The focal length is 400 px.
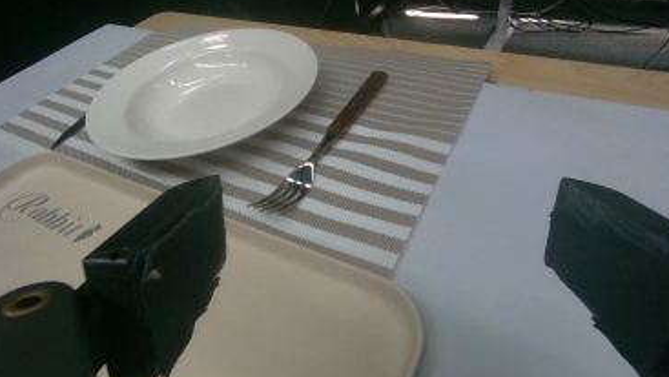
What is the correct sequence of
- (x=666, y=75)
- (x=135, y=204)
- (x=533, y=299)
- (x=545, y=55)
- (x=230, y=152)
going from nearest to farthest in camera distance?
(x=533, y=299)
(x=135, y=204)
(x=230, y=152)
(x=666, y=75)
(x=545, y=55)

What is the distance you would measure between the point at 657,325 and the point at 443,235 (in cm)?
19.4

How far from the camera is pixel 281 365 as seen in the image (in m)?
0.215

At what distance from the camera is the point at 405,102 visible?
1.191ft

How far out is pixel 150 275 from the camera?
2.54 inches

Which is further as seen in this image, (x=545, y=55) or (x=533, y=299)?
(x=545, y=55)

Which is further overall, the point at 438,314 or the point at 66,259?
the point at 66,259

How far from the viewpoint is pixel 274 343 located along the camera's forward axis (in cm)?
22.4

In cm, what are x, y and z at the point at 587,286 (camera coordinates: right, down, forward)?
(5.2, 2.0, 8.1)

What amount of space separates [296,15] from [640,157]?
4.799 feet

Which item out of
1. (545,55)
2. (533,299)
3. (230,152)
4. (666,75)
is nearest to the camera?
(533,299)

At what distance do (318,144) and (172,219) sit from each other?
0.262 meters

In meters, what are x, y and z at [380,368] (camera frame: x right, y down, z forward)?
(0.024, 0.093, 0.206)

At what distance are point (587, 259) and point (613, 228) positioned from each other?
10 millimetres

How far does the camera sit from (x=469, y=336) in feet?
0.697

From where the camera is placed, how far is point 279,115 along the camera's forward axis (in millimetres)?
315

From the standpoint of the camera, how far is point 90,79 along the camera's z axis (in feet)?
1.572

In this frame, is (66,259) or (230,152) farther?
(230,152)

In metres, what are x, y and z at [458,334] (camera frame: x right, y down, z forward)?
(0.067, 0.079, 0.214)

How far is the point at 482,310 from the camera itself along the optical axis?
22.1 cm

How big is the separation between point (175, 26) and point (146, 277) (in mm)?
591

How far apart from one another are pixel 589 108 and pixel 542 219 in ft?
0.451

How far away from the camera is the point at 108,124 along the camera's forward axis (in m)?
0.348
